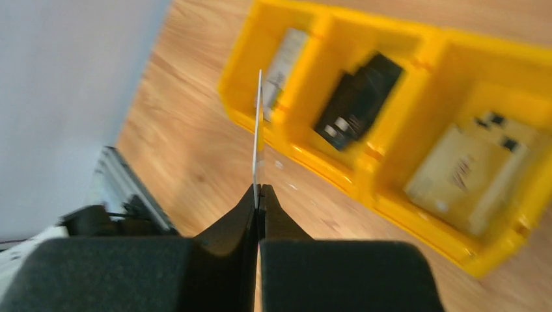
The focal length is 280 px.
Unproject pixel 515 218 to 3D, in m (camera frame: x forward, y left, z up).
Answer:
(0.196, -0.171, -0.045)

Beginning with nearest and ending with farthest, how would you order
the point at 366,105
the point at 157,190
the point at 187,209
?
the point at 366,105, the point at 187,209, the point at 157,190

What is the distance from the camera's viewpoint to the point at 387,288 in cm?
3.0

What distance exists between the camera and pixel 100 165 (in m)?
0.759

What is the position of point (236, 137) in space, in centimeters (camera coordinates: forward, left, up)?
(47.3, 6.2, 2.9)

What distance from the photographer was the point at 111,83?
683 mm

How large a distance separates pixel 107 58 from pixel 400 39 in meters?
0.646

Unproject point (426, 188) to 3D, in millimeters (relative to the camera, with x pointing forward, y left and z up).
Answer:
(288, -158, -36)

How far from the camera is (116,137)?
2.494 ft

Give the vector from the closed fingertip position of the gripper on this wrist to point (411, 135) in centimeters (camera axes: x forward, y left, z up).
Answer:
(11.8, -13.8, 3.8)

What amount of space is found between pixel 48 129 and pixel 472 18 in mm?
816

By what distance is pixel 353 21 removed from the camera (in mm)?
290

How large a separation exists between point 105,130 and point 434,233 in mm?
770

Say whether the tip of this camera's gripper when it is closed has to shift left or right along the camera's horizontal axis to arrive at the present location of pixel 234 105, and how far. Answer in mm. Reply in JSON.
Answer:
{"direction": "left", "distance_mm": 53}

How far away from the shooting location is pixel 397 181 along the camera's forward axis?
298mm

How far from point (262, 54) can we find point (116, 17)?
1.398 feet

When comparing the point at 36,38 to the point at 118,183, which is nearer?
the point at 36,38

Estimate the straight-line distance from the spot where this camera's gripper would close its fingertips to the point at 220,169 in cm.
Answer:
34.8

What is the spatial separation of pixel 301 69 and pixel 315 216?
0.617 ft

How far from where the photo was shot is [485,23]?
28.5 centimetres

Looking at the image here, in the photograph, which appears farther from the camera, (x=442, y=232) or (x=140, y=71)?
(x=140, y=71)

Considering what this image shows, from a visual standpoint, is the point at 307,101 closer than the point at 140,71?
Yes

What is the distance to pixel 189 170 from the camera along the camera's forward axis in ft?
1.763

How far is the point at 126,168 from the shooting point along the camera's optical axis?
0.681m

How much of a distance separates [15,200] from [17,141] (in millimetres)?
159

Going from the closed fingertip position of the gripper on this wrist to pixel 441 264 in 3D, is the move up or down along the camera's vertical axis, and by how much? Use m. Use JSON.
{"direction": "down", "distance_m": 0.093}

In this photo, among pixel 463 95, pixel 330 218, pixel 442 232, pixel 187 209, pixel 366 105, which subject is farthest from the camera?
pixel 187 209
